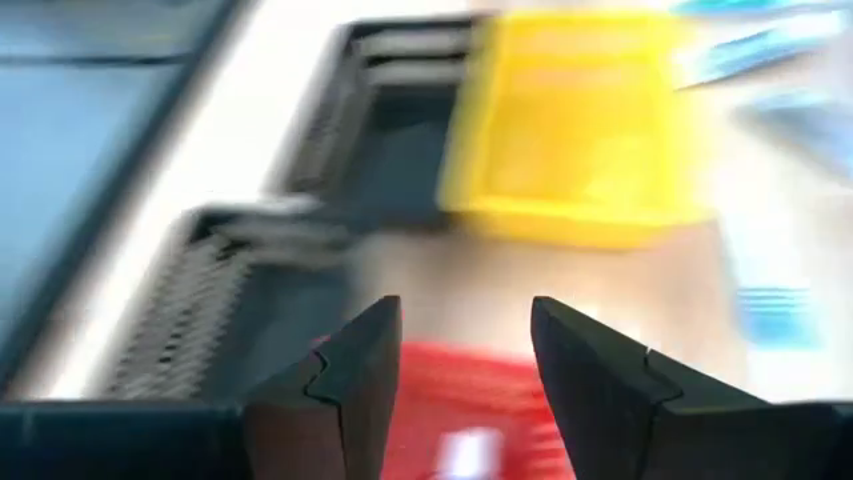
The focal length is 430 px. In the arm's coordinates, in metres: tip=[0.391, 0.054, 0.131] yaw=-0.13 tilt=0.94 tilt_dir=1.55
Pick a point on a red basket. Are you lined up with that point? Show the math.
Red basket: pixel (480, 399)
Spot straight below the gripper: (491, 422)
Error right in the image ≈ -0.004 m
Error up in the image ≈ 0.009 m
Image right, in the arm's axes = (cos(yaw), sin(yaw)) = (cos(-0.13), sin(-0.13)) = (0.992, -0.130)
Image up, in the arm's axes = (-sin(yaw), cos(yaw)) = (0.130, 0.992)
Move = error right × image right + error up × image up = -0.004 × (0.992, -0.130) + 0.009 × (0.130, 0.992) = (-0.003, 0.009) m
Target = tip + move = (0.391, 0.054) + (-0.003, 0.009) = (0.388, 0.063) m
Distance to move = √((-0.003)² + 0.009²) = 0.009 m
Lined up (within 0.02 m)? 0.009 < 0.02, so yes
